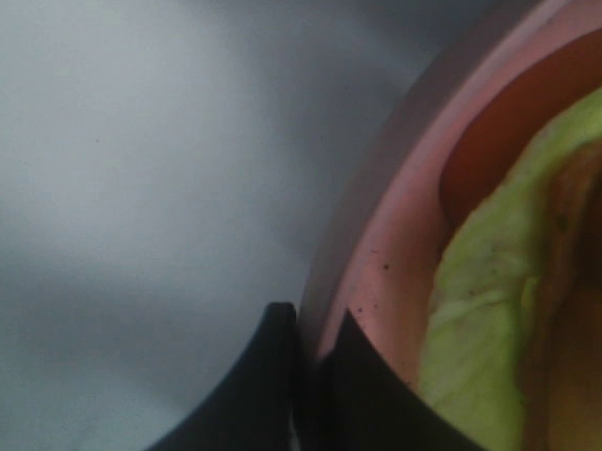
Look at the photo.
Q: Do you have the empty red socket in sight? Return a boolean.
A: false
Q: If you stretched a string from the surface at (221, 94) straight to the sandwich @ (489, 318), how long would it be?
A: 14.9 cm
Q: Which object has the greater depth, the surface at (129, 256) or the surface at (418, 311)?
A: the surface at (129, 256)
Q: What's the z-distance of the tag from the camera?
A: This image doesn't seem to have a tag in it.
